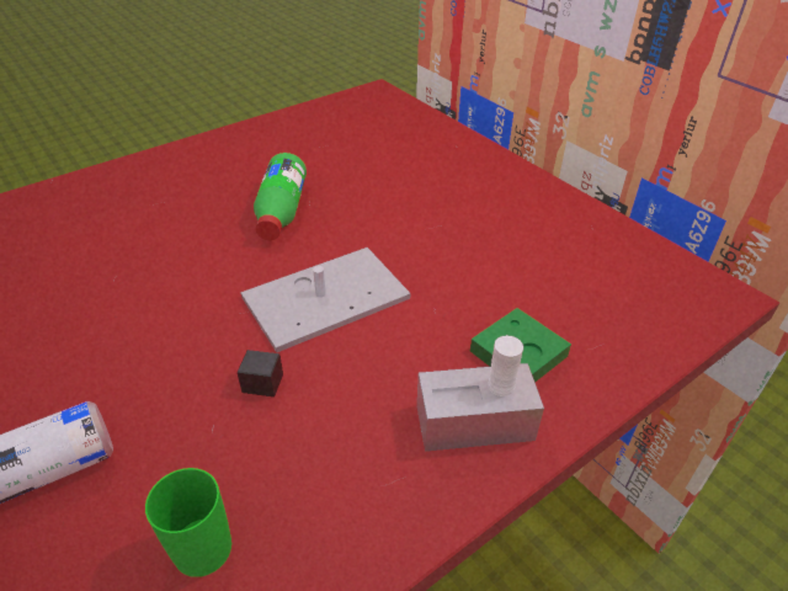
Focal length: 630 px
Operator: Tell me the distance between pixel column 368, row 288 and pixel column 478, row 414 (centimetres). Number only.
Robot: 23.5
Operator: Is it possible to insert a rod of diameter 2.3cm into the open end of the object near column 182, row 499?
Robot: Yep.
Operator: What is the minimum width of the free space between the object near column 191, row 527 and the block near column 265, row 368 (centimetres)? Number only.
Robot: 13.1
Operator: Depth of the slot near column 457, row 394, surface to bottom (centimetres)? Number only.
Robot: 0.4
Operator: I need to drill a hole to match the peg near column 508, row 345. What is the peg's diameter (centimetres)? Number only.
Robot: 2.4
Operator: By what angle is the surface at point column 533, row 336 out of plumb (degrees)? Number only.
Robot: 89
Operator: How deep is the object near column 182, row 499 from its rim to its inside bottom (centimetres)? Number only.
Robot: 6.8
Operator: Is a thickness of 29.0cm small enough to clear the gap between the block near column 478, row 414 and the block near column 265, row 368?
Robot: Nope.
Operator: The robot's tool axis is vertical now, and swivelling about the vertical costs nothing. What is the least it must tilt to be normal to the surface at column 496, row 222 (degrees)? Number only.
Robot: 0
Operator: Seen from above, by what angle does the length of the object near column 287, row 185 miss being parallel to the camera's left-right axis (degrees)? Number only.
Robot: 88
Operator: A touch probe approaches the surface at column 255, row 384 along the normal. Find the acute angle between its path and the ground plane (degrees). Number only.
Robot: 0
